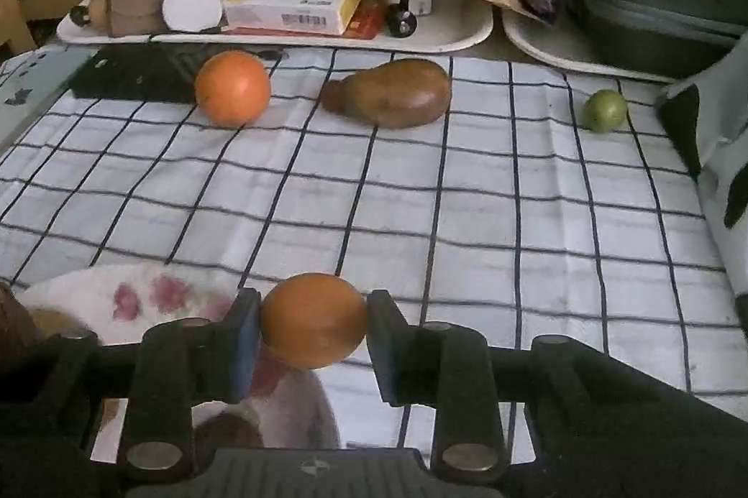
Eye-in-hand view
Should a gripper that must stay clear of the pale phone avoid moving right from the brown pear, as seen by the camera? no
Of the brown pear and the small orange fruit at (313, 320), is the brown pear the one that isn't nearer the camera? yes
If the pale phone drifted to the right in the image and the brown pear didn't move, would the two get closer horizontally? yes
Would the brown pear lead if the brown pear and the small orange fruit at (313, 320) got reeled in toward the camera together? no
